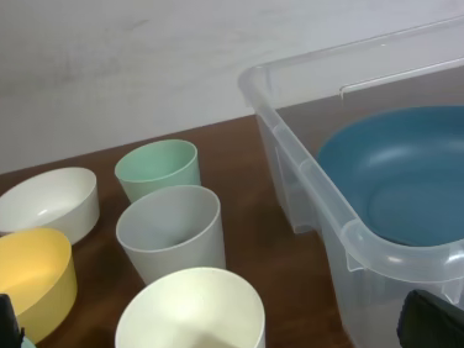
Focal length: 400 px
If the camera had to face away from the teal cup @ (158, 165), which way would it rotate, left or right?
right
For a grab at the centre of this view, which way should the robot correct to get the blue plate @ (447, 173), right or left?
right
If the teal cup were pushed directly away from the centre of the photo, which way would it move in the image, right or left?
left
